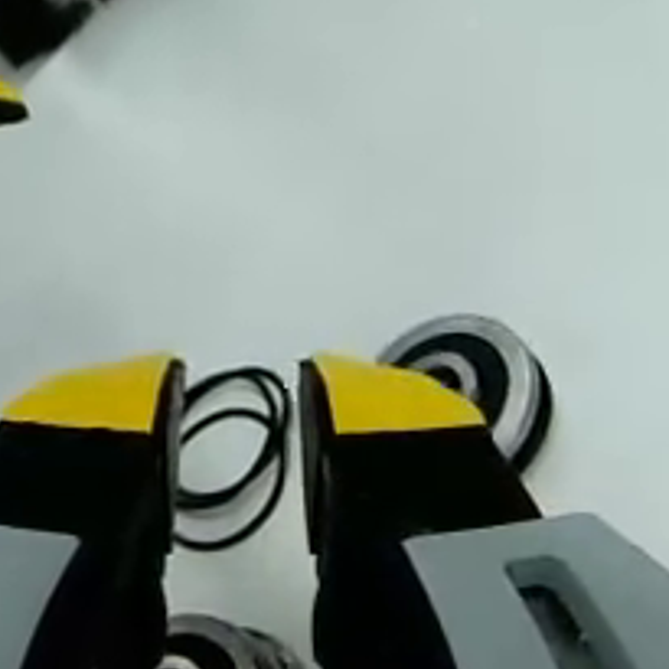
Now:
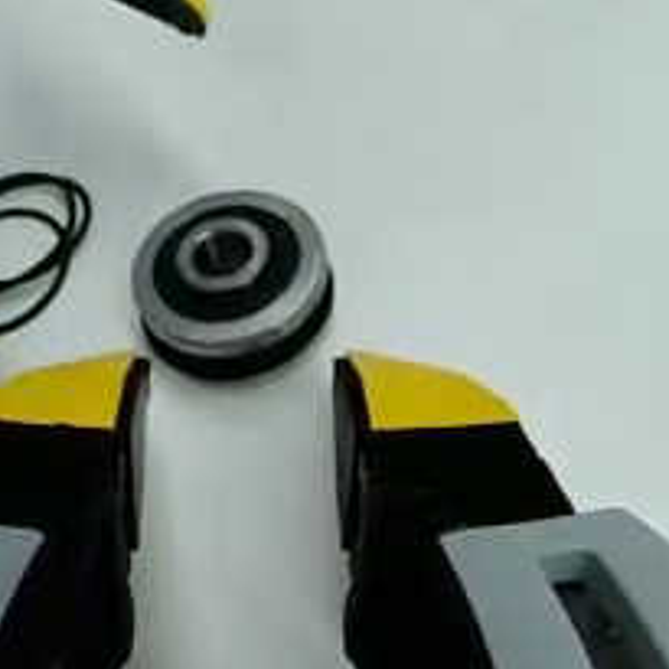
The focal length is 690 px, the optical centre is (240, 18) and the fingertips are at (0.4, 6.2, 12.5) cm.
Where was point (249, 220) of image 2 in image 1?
[452, 350]
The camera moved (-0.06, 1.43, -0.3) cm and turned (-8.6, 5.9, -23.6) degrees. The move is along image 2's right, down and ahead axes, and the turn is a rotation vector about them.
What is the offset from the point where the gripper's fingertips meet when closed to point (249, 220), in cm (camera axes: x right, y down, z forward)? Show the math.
Match in image 1: (452, 350)
Lens distortion: too large to triangulate
Estimated depth ~ 14.7 cm
Right of the camera = (x - centre x) * depth / focal length = (249 - 240) * 14.7 / 690 = 0.2 cm
Down from the camera = (y - centre y) * depth / focal length = (220 - 18) * 14.7 / 690 = 4.3 cm
Offset = (right, down, depth) - fingertips = (0.2, 4.3, 14.7) - (0.4, 6.2, 12.5) = (-0.2, -1.9, 2.2) cm
Would the fingertips close on that exact spot? no
